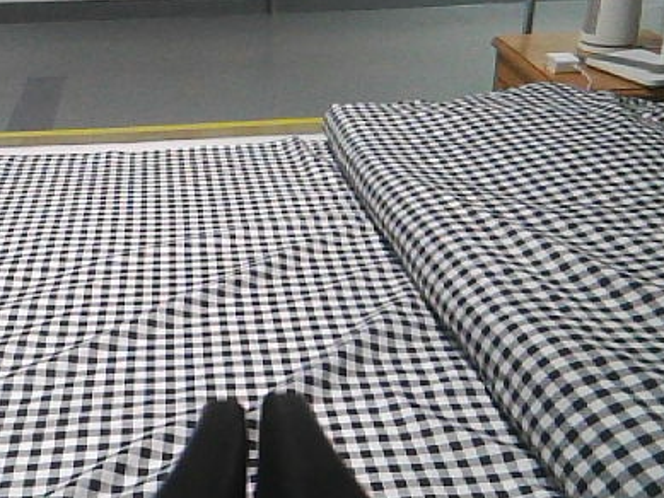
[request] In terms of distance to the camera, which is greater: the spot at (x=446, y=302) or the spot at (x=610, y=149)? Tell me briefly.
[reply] I'd go with the spot at (x=610, y=149).
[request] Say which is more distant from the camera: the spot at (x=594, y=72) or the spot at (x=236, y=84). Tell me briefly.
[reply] My answer is the spot at (x=236, y=84).
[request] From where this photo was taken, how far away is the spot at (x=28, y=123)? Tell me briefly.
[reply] The camera is 3.13 metres from the spot at (x=28, y=123).
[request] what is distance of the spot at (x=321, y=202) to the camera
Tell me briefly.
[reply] About 1.27 metres.
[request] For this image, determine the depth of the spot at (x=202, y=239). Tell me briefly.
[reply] Around 1.15 metres.
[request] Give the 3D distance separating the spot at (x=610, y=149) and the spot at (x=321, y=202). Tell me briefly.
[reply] I'd say 0.41 metres.
